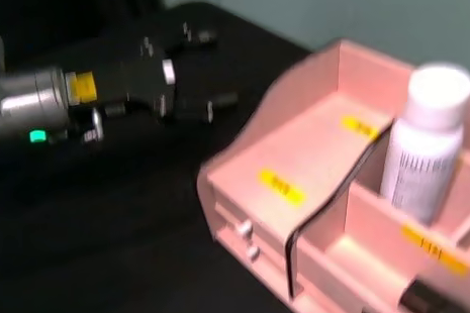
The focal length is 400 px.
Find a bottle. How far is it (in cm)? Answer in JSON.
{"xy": [427, 136], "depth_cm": 23.5}
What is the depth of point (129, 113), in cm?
37.3
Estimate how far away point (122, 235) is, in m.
0.426
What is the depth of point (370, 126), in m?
0.372
